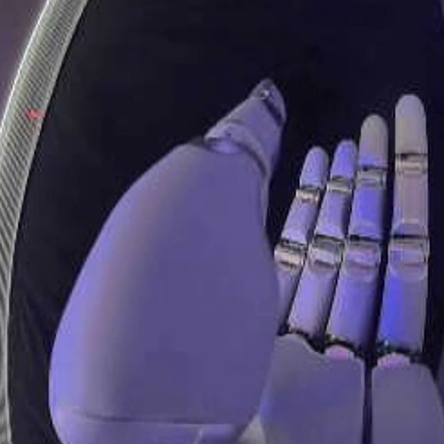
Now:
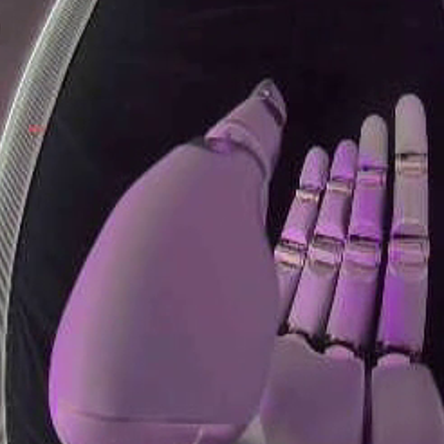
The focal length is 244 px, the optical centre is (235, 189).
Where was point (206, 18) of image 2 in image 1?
[205, 2]
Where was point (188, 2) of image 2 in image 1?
out of view
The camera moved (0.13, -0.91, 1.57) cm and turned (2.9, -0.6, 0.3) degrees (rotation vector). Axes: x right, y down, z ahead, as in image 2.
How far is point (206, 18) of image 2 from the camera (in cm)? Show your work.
Same point in image 1: (205, 2)
Lens distortion: too large to triangulate
Depth by eye ≈ 81.8 cm
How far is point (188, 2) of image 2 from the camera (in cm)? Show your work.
Same point in image 1: out of view, so can't triangulate
Depth by eye ≈ 88.6 cm
